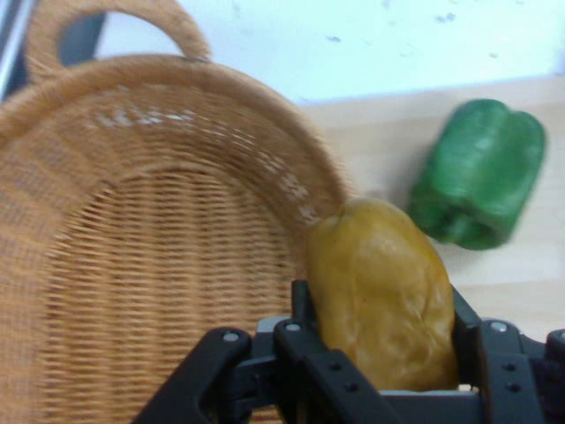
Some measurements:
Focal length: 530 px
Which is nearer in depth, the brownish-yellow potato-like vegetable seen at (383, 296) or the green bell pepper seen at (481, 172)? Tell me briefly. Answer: The brownish-yellow potato-like vegetable.
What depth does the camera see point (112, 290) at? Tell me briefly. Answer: 36.1cm, roughly.
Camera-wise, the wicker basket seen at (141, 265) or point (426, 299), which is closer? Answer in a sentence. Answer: Point (426, 299) is nearer.
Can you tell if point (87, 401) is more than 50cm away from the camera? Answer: no
